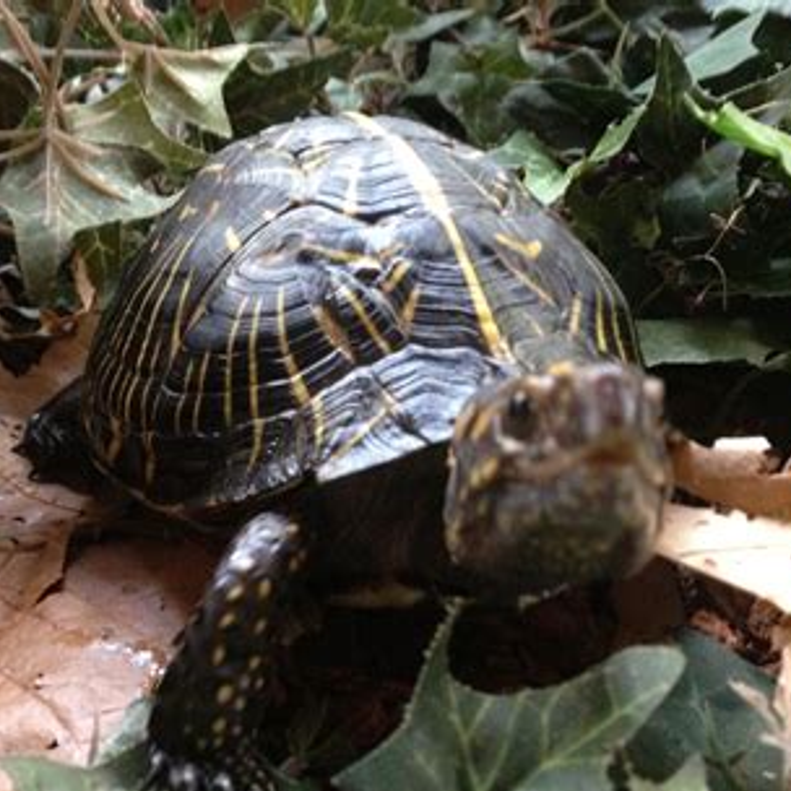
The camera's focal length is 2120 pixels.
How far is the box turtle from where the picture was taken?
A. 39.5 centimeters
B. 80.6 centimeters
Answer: A. 39.5 centimeters
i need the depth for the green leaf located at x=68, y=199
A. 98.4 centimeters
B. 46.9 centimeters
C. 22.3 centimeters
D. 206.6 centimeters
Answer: B. 46.9 centimeters
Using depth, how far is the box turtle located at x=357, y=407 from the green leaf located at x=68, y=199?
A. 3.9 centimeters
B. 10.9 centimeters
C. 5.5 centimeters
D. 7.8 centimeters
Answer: B. 10.9 centimeters
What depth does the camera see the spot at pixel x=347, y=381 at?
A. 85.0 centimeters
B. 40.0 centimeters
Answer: B. 40.0 centimeters
